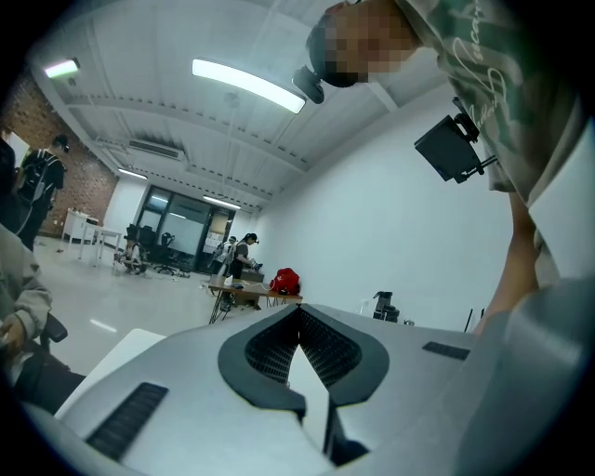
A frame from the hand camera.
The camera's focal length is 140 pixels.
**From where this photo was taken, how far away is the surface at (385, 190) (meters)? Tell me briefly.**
Along the camera's viewing axis, the surface at (385, 190) is 1.05 m out.

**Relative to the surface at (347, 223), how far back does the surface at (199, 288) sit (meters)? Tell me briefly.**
Depth-wise, the surface at (199, 288) exceeds the surface at (347, 223) by 1.52 m.

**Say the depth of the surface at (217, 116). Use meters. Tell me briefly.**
From the viewpoint of this photo, the surface at (217, 116) is 1.59 m away.

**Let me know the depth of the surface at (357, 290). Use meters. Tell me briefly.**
Along the camera's viewing axis, the surface at (357, 290) is 1.05 m out.

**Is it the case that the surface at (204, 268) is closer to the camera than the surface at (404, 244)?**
no

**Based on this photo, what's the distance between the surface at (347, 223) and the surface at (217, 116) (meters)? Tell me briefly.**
Between the surface at (347, 223) and the surface at (217, 116), the distance is 2.46 m.

